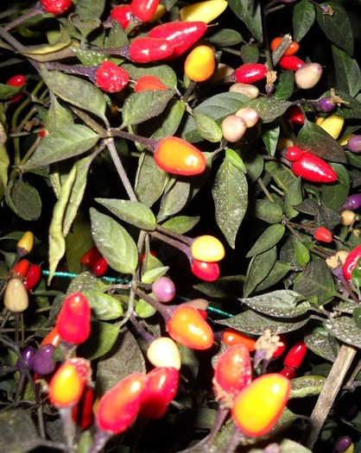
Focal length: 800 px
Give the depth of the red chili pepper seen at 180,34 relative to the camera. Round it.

about 30 centimetres

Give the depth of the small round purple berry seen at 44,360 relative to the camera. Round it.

about 33 centimetres

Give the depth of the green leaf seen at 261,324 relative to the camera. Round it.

about 35 centimetres

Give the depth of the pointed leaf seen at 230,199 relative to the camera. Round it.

about 32 centimetres

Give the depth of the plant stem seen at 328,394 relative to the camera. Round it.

about 32 centimetres

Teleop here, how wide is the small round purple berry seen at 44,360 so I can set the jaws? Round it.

about 1 centimetre

